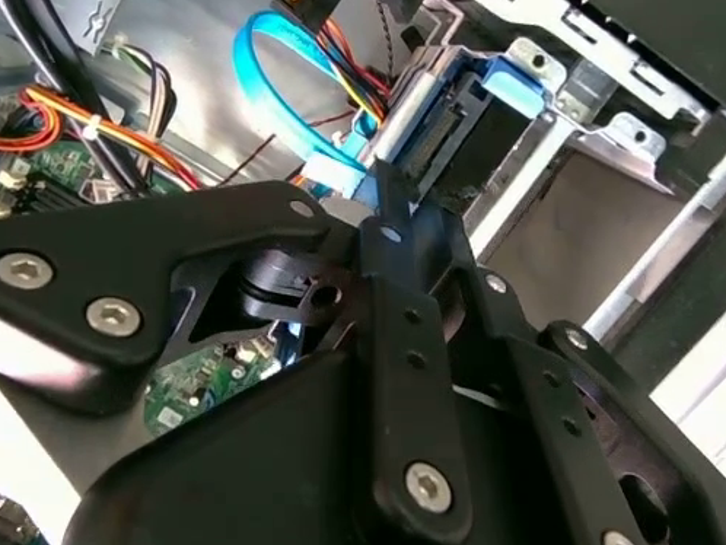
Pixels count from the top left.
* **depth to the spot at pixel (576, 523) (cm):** 7
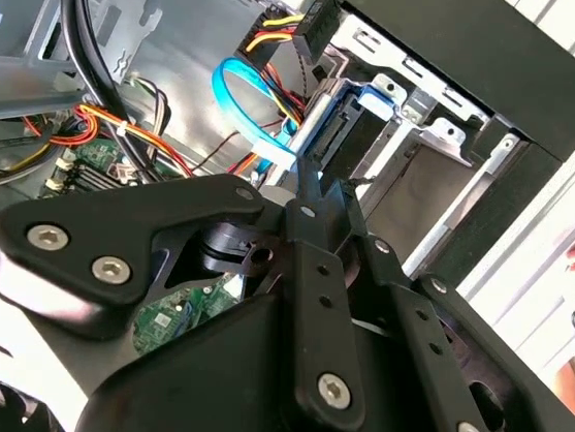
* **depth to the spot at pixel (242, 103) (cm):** 34
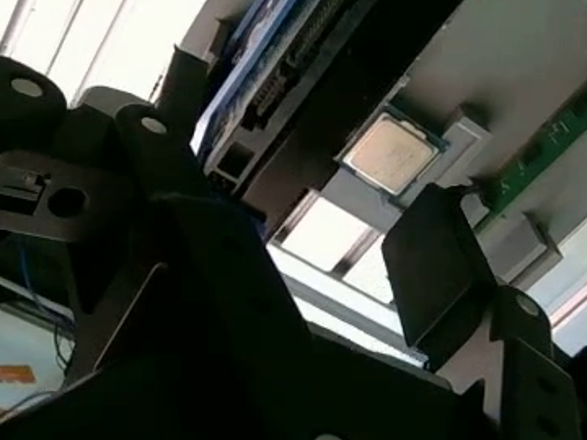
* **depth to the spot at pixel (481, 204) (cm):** 30
